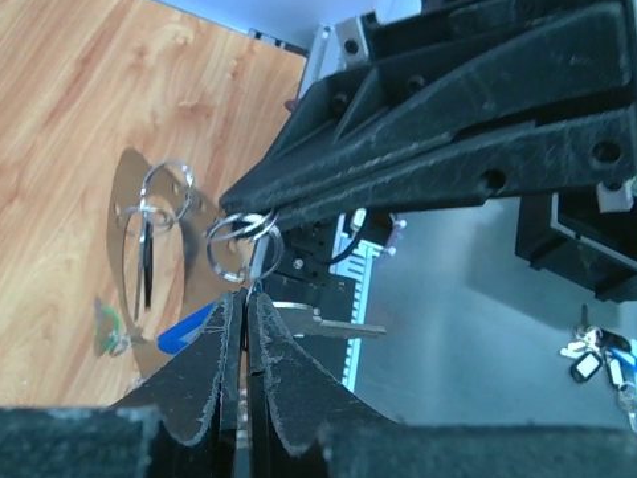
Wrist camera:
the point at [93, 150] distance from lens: 60 centimeters.
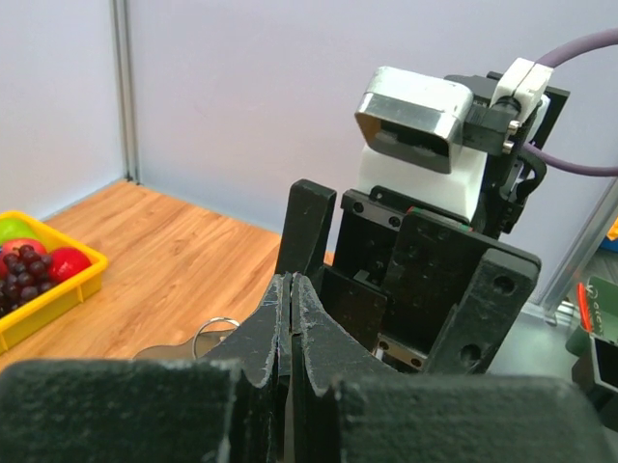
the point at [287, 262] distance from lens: 21 centimeters.
